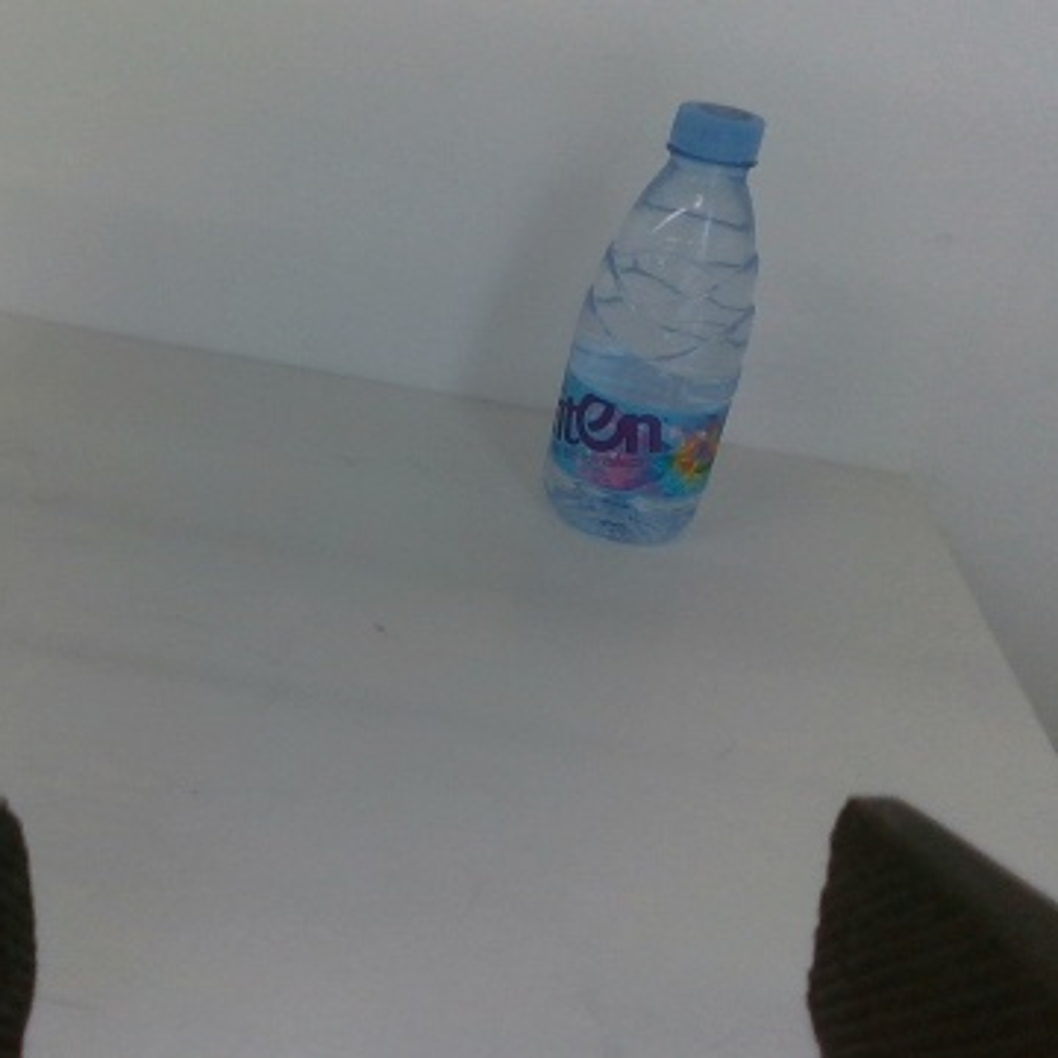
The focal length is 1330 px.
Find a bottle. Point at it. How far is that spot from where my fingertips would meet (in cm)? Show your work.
Where the fingertips would meet: pixel (437, 883), depth ≈ 11.9 cm
Bottle: pixel (662, 333), depth ≈ 49.8 cm
Ahead = object depth - fingertip depth = 49.8 - 11.9 = 37.9 cm
Right of the fingertips ≈ 10.5 cm
Down from the fingertips ≈ -10.5 cm
Total distance = √(ahead² + right² + down²) = √(37.9² + 10.5² + (-10.5)²) = 40.7 cm
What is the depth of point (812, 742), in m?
0.437
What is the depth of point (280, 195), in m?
0.617
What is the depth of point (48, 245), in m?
0.642
